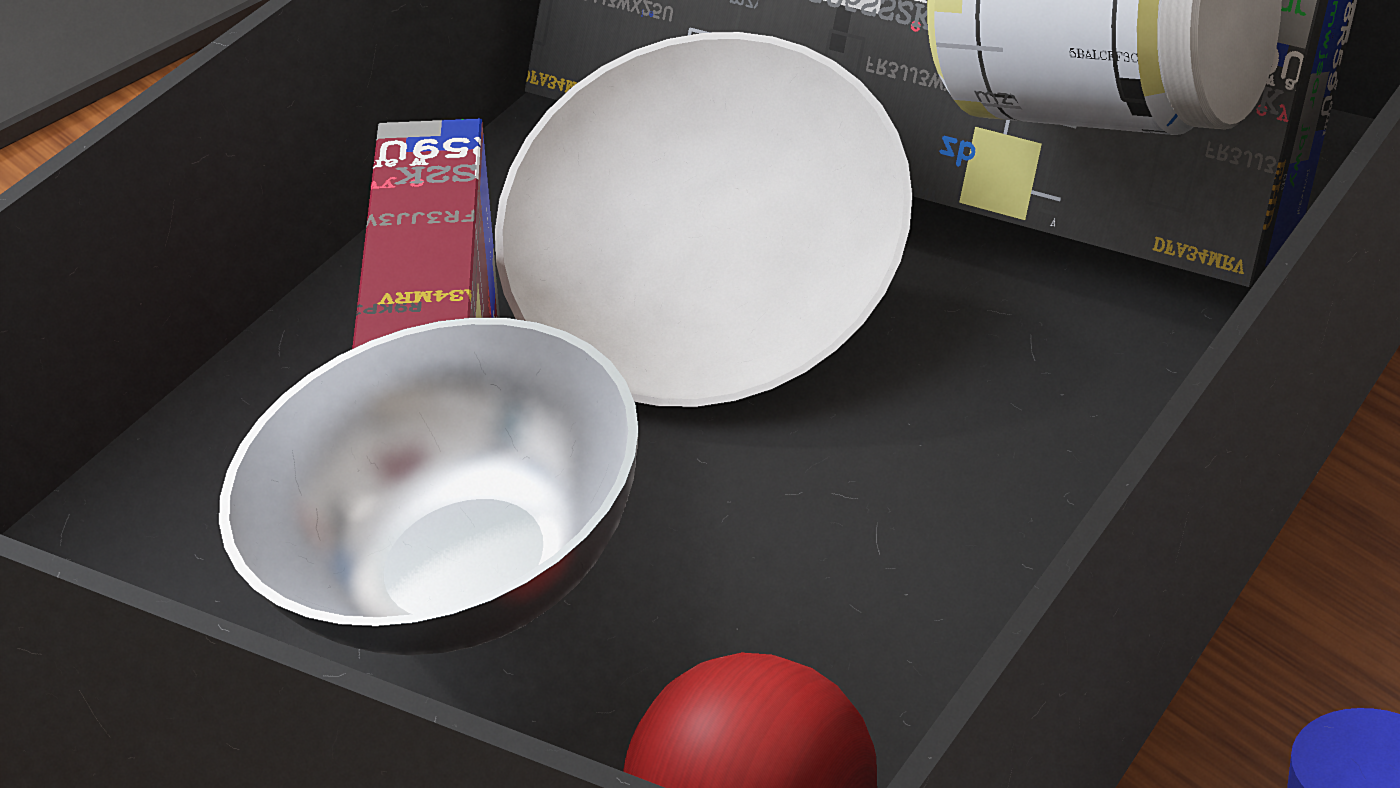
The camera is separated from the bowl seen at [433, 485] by thirty-six inches.
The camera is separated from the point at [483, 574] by thirty-five inches.
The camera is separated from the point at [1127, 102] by thirty-nine inches.
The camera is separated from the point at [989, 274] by forty-four inches.
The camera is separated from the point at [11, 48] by fifty inches.
